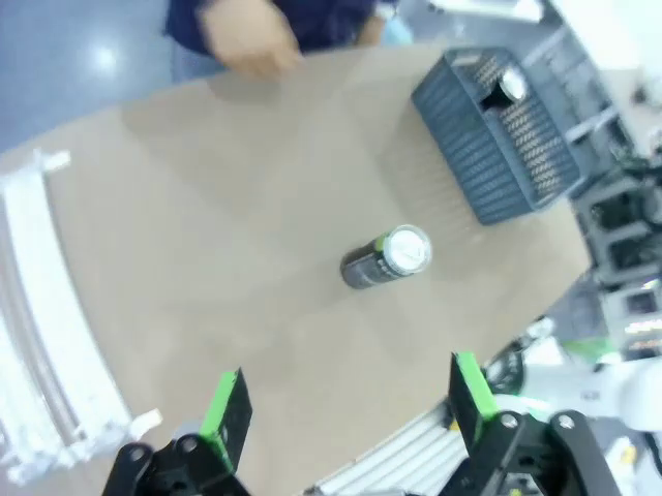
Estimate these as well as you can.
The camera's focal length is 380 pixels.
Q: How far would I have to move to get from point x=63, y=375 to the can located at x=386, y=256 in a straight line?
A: about 40.8 cm
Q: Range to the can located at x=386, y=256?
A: about 40.1 cm
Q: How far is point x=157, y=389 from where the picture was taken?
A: about 39.8 cm
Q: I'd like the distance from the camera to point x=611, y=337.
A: about 205.7 cm
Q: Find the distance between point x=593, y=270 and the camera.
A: about 206.8 cm
